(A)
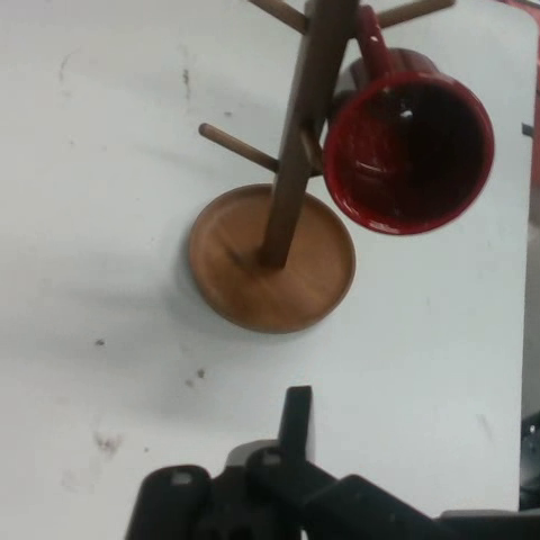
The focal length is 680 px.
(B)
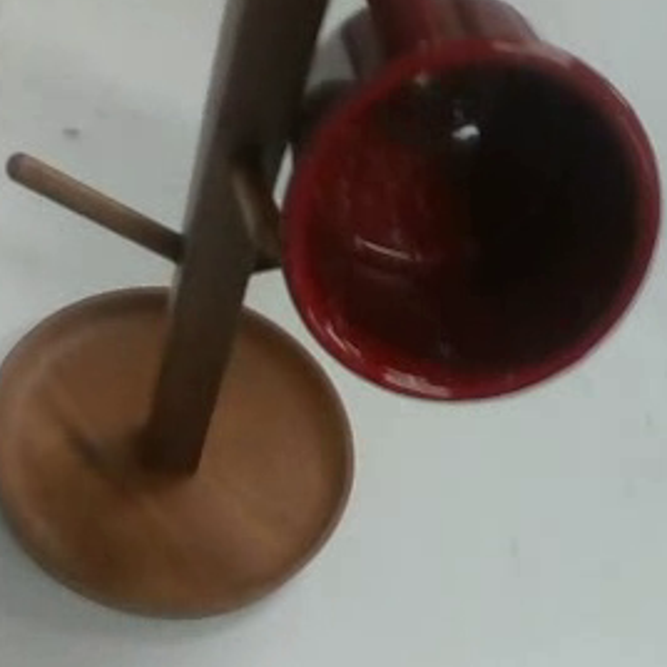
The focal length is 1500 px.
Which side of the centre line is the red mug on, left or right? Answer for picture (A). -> right
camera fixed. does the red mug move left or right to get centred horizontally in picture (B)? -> left
